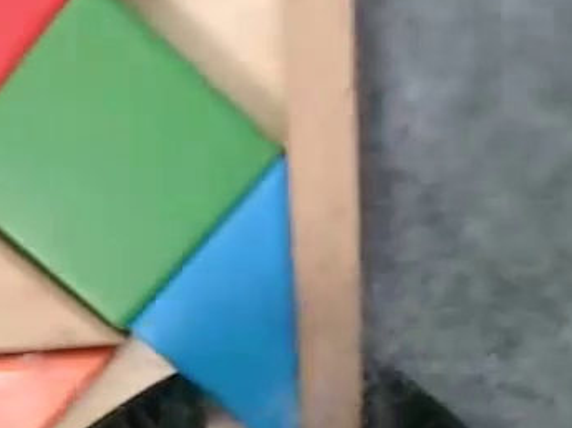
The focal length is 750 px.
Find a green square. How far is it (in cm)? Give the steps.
Pixel: (105, 158)
Endpoints: (11, 73), (201, 239)
Span in pixels = sqrt((201 - 11)**2 + (239 - 73)**2) = 252 px
Actual span ~ 4.0 cm
Distance from the camera = focal length * actual span / span in pixels = 750 * 4.0 / 252 = 11.9 cm
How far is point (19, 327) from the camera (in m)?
0.13
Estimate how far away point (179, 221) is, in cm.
12.3
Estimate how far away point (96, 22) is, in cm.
11.7
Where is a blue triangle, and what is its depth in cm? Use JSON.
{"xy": [219, 319], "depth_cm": 12.6}
